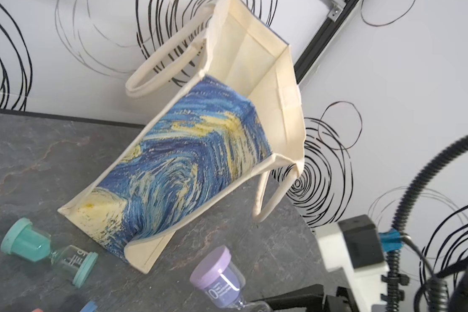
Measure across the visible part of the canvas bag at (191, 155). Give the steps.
Physical size ≈ 43.0 cm
Edge pixels: (114, 253), (282, 41)
Size in pixels = √((282 − 114)² + (253 − 41)²) = 270 px
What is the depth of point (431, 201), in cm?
60.4
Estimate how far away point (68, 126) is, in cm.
53.5
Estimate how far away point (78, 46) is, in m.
0.505
